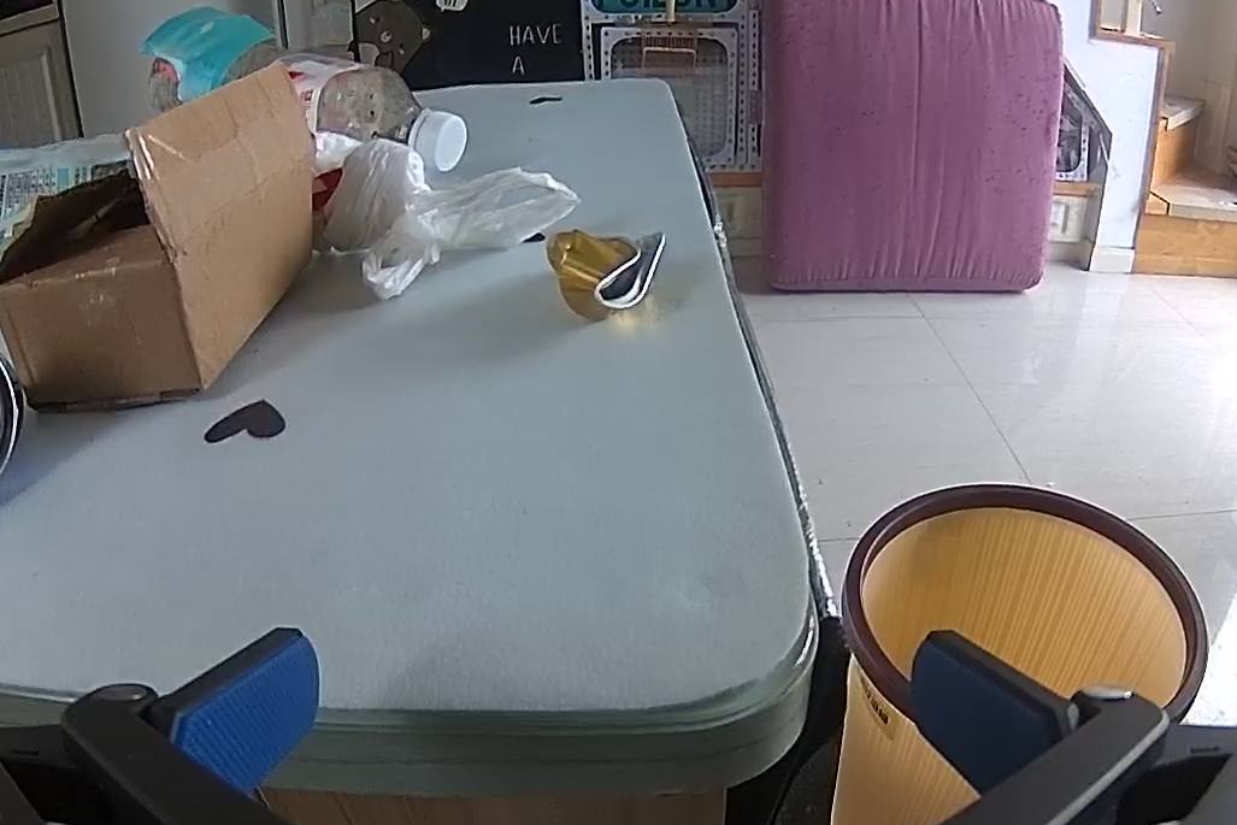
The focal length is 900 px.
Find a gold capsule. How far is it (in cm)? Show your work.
Location: (598, 266)
Opposite edges: (554, 274), (654, 278)
Span in pixels = √((654 − 554)² + (278 − 274)²) = 100 px
Actual span ≈ 3.6 cm
Depth = focal length × actual span ÷ span in pixels = 900 × 3.6 ÷ 100 = 32.4 cm
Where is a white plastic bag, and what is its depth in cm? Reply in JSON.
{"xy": [449, 213], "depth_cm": 35.4}
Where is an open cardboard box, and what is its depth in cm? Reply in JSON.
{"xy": [172, 261], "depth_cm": 25.4}
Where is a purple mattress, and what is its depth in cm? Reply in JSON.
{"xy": [907, 141], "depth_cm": 195.0}
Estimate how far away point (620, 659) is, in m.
0.163
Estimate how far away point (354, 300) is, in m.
0.339
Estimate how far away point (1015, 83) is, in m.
1.877
